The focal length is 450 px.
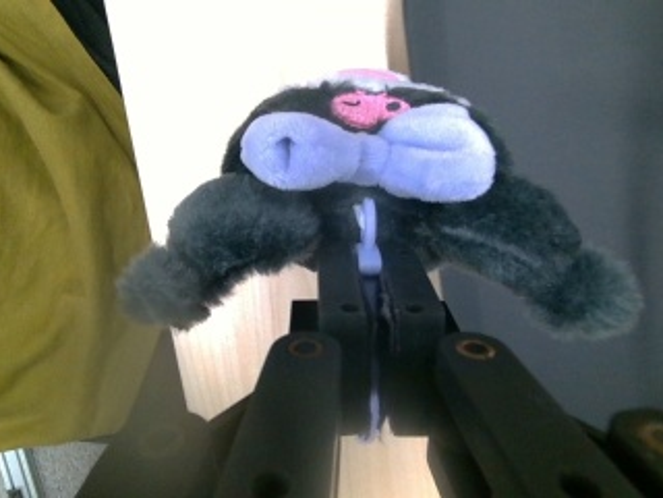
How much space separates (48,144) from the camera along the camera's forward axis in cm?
25.2

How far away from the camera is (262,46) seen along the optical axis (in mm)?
205

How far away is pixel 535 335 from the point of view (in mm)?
218

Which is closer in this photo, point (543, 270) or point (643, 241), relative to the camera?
point (543, 270)

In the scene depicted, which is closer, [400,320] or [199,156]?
[400,320]

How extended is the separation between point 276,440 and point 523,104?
0.629 ft

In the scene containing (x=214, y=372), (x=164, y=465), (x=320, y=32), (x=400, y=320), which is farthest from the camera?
(x=214, y=372)

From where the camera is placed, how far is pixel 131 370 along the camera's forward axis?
30.7 centimetres

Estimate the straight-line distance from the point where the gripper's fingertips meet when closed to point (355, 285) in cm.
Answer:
2.6

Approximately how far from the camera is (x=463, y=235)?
98 mm

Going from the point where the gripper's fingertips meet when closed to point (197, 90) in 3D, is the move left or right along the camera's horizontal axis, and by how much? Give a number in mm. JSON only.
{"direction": "left", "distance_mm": 70}

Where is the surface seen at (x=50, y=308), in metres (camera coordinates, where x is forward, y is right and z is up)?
(0.282, -0.179, -0.038)

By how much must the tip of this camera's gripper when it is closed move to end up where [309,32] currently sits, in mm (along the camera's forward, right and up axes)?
(89, -16, 104)

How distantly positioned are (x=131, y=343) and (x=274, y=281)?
0.448 feet

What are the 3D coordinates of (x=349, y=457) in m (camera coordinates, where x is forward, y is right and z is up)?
(0.250, 0.010, -0.116)

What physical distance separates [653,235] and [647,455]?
0.604 ft

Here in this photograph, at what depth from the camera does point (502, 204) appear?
0.094 m

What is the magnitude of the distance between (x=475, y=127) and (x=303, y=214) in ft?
0.129

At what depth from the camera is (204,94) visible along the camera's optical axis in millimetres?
212

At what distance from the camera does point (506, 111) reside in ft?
0.655

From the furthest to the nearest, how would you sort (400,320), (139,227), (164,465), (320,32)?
(139,227), (320,32), (400,320), (164,465)

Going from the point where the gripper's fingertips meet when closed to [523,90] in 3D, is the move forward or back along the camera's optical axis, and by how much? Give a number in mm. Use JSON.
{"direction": "forward", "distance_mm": 85}

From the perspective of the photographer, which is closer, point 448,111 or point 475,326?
point 448,111

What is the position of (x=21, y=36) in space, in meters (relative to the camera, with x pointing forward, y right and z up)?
(0.276, -0.194, 0.133)

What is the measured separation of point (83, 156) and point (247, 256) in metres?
0.217

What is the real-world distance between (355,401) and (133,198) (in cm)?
24.4

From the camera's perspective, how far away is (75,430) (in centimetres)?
32.1
